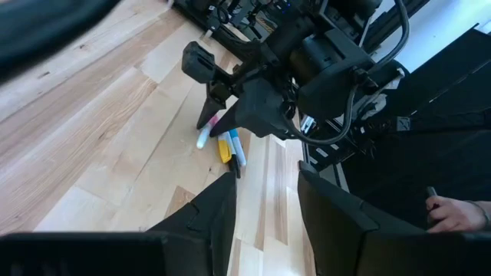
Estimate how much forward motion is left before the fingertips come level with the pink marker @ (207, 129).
around 26.5 cm
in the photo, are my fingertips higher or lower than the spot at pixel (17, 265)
higher
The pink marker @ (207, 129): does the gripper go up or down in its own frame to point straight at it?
down
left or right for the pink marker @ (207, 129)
left
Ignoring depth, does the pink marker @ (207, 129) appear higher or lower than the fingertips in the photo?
higher
